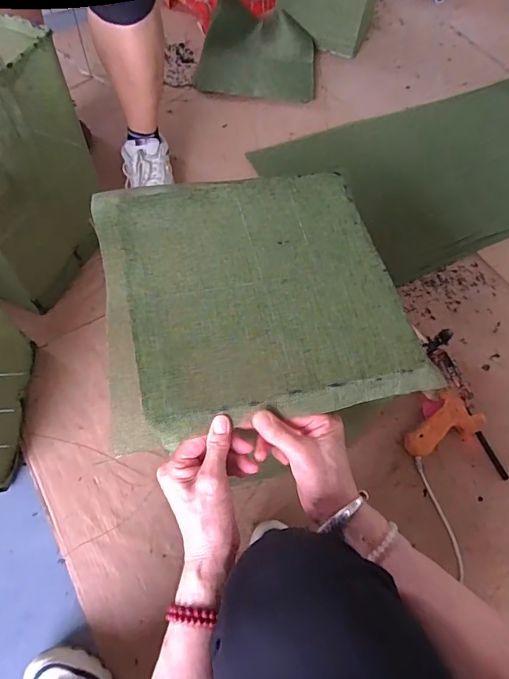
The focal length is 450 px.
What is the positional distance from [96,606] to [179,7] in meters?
1.616

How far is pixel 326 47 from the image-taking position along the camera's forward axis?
1.298 metres

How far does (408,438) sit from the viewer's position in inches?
31.57

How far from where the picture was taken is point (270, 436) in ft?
1.289

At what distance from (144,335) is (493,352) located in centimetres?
76.8

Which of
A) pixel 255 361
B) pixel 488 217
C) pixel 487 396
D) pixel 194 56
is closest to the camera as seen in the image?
pixel 255 361

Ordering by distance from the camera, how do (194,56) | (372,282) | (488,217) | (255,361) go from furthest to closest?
(194,56) → (488,217) → (372,282) → (255,361)

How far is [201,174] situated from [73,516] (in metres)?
0.801

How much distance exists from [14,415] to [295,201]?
0.599 meters

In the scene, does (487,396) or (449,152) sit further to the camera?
(449,152)

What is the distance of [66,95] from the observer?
72.9cm

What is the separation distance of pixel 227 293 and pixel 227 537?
226 mm

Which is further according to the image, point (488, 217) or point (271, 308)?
point (488, 217)

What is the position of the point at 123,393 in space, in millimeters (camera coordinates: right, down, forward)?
(-116, 48, 396)

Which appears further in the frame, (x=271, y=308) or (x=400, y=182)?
(x=400, y=182)

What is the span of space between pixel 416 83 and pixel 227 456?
1365 millimetres

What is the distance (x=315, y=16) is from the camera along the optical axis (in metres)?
1.265

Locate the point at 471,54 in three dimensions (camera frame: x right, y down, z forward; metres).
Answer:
(0.693, -0.912, 1.413)

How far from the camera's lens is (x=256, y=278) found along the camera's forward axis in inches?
18.27

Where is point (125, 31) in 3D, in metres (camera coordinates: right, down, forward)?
(-0.225, -0.536, 0.764)

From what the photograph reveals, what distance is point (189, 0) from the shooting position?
1.365 metres

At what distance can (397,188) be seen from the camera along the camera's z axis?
107.3 centimetres

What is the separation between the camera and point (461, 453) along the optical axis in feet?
2.632
